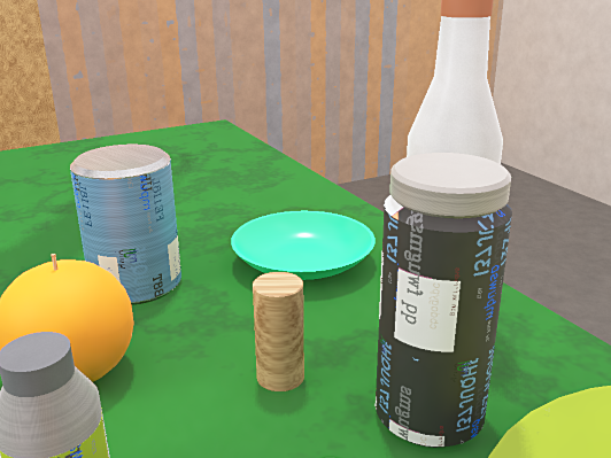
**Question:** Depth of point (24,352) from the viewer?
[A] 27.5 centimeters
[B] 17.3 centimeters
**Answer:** [A]

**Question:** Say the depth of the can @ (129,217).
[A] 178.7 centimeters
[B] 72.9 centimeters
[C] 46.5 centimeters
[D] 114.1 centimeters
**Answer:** [C]

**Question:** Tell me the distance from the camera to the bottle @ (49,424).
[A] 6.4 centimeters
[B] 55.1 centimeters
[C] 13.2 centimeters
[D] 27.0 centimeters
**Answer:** [D]

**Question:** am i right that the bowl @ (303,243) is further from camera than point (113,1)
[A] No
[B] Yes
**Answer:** [A]

